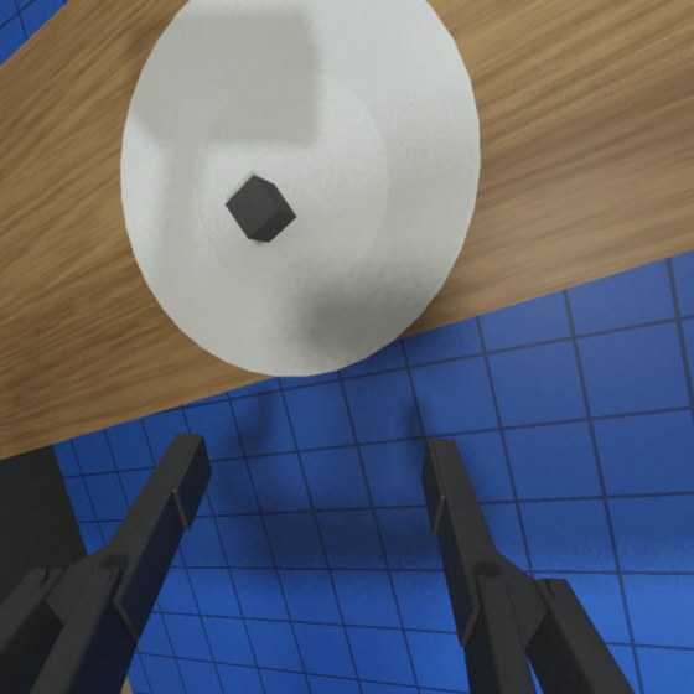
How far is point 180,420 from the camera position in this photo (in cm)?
31.1

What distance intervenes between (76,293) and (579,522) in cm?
40.4

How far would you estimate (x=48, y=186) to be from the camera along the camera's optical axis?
31.4 cm

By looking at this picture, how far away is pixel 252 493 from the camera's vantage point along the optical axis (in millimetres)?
299

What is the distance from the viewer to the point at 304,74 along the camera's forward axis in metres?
0.228

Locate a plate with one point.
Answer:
(335, 154)

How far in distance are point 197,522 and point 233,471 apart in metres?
0.065

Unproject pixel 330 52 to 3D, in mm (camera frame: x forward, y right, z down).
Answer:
(218, -9, -166)

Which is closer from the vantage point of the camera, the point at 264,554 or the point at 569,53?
the point at 569,53

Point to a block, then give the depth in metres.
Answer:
(260,210), 0.224 metres

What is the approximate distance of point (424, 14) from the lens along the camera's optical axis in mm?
189

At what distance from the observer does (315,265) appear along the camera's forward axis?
246 millimetres

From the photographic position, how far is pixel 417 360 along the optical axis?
0.239m

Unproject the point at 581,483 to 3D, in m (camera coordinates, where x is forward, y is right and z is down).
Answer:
(0.220, 0.134, 0.078)

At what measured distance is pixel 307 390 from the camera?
26.8cm

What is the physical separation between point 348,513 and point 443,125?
0.249m

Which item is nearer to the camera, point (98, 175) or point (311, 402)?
point (311, 402)

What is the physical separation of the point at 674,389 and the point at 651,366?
0.016 metres
